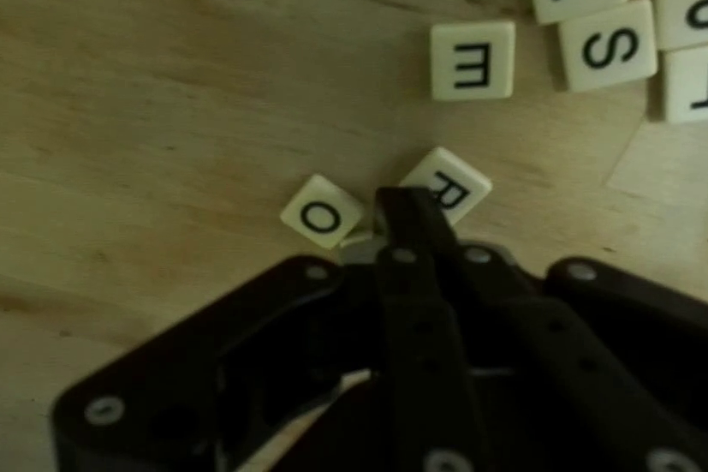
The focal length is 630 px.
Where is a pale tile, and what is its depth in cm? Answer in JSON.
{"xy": [474, 44], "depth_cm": 14.5}
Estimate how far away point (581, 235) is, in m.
0.173
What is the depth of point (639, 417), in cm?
7.5
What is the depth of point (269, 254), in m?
0.196
